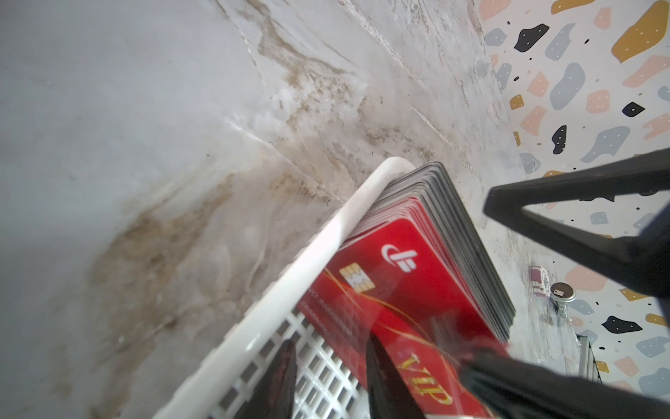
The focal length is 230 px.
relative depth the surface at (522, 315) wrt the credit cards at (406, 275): 18.7 centimeters
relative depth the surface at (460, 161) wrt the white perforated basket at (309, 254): 17.0 centimeters
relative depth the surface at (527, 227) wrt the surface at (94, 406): 4.8 centimeters
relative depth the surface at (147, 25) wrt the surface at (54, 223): 2.3 centimeters
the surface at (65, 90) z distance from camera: 7.0 centimeters
